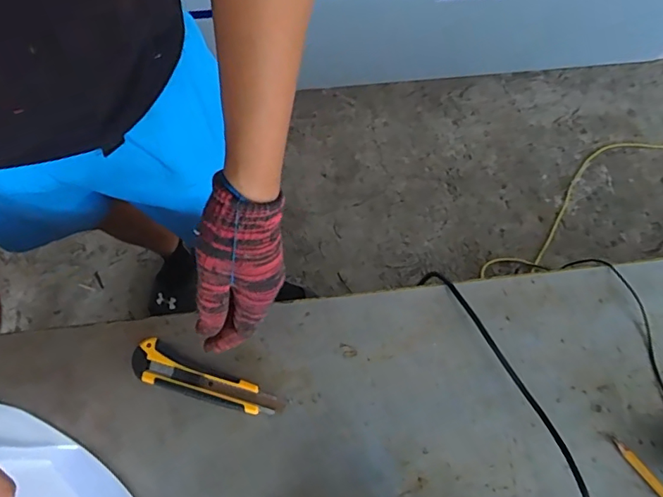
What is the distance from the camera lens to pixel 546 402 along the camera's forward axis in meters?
0.511

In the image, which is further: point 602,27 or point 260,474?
point 602,27

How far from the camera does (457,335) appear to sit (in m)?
0.533

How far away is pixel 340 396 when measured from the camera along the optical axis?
0.509 metres

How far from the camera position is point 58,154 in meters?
0.471

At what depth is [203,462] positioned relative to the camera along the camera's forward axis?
494mm

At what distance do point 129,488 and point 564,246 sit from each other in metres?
1.226

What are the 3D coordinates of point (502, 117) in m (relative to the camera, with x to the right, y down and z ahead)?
(0.475, -0.362, 1.427)

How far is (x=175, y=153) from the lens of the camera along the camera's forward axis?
0.544 metres

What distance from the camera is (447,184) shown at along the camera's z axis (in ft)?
4.564

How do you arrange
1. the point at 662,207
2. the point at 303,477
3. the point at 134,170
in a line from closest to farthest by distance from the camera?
1. the point at 303,477
2. the point at 134,170
3. the point at 662,207

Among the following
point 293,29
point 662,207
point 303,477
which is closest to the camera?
point 293,29

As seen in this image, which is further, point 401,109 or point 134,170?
point 401,109

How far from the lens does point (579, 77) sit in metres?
1.492

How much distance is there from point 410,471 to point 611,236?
1140 millimetres

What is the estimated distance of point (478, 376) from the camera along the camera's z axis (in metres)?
0.525

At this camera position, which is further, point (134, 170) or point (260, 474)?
point (134, 170)

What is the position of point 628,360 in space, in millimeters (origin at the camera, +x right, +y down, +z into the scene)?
(314, 120, 534)

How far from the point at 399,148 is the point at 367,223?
0.245 metres

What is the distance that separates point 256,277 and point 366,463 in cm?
23.6

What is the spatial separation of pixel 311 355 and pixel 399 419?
0.111 metres

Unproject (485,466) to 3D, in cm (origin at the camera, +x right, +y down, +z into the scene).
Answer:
(15.5, 22.1, 50.0)

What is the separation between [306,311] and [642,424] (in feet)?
1.207
